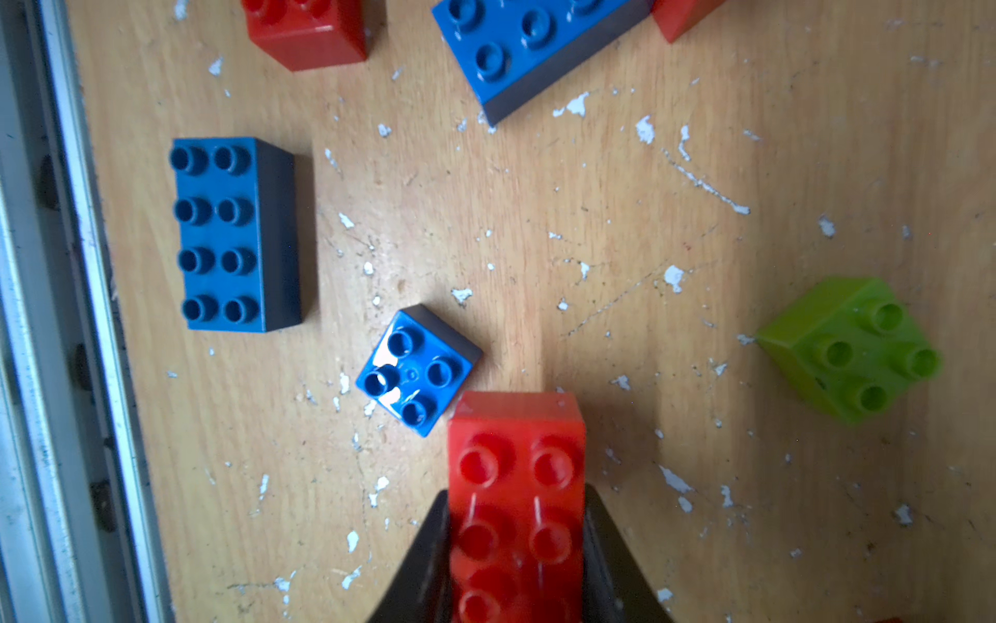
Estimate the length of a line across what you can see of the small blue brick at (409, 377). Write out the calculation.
Real size ~ 3.4 cm
Opposite edges: (386, 409), (447, 326)
Size in the image = sqrt((447 - 386)**2 + (409 - 326)**2) = 103 px
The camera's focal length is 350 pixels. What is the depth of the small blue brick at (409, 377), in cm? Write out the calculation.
Distance = focal length * real size / size in the image = 350 * 3.4 / 103 = 11.6 cm
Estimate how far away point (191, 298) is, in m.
0.121
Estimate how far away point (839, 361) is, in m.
0.103
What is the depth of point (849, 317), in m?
0.103
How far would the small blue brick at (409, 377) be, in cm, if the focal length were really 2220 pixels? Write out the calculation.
Distance = focal length * real size / size in the image = 2220 * 3.4 / 103 = 73.3 cm
